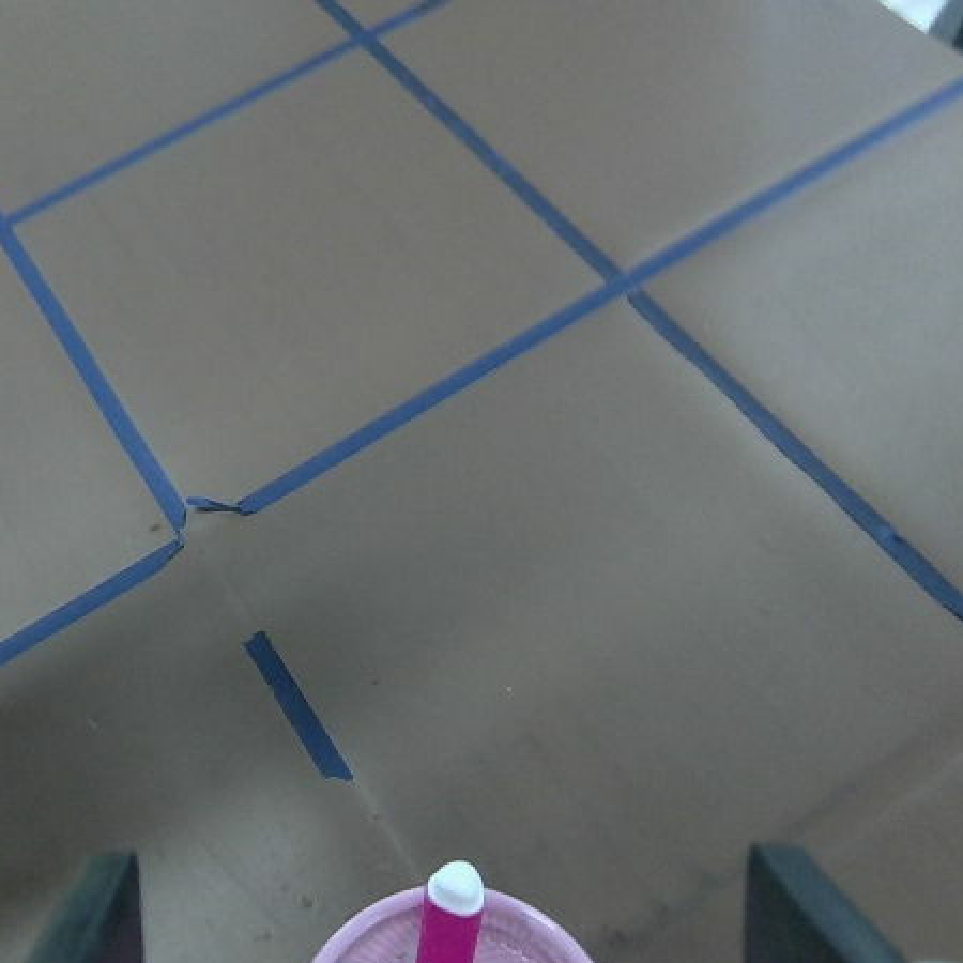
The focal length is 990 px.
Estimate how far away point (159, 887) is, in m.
0.378
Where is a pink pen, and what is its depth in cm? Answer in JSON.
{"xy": [452, 910], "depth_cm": 25.3}
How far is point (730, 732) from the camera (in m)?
0.377
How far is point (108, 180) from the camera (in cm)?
56.1
